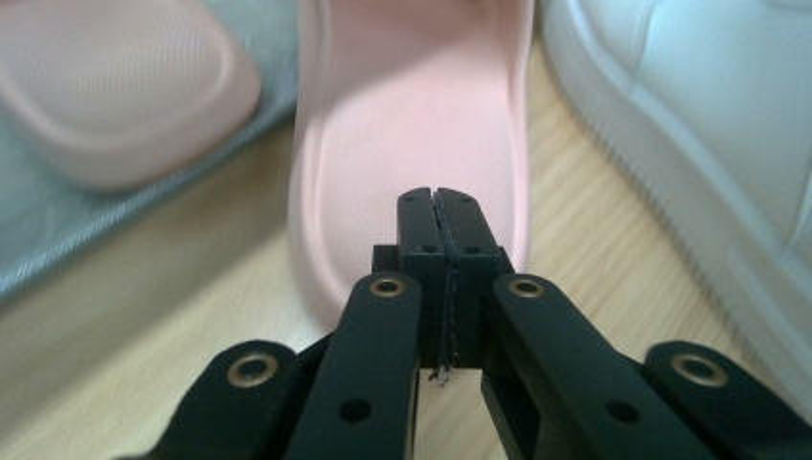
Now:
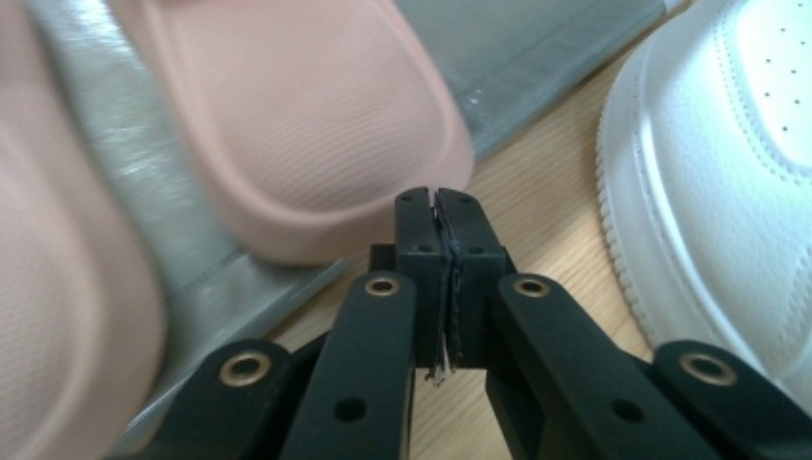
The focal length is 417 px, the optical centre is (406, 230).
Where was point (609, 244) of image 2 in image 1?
[548, 58]
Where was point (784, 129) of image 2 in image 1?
out of view
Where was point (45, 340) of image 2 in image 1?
[195, 59]
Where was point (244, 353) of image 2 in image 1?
on the gripper
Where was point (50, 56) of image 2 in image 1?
out of view
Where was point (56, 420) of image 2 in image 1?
[210, 89]
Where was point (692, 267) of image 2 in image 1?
[592, 41]
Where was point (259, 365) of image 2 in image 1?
on the gripper
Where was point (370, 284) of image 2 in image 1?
on the gripper
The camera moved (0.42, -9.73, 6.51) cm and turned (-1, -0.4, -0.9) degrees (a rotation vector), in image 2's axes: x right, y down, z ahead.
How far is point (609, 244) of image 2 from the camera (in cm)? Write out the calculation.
Same point in image 1: (548, 58)
Lens distortion: small
Corrected for the turn = (548, 58) rotated by (1, 0.4, 0.9) degrees = (555, 51)
Shift in y = 51 - 244 = -193 px
Pixels from centre = 51 - 230 = -179 px
Depth = (focal length * move down - pixels from centre * move ahead) / shift = (417 * (-9.73) - (-179) * 6.51) / (-193) = (-4057.41 - (-1165.29)) / (-193) = -2892.12 / (-193) = 15.0 cm
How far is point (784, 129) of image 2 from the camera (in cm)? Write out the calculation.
Same point in image 1: out of view, so can't triangulate
Depth: about 10.9 cm
